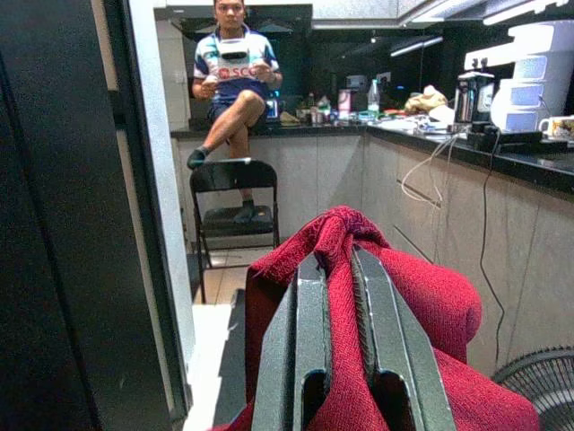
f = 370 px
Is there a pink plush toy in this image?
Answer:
Nope
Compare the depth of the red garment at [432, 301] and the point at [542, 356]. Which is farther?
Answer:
The point at [542, 356]
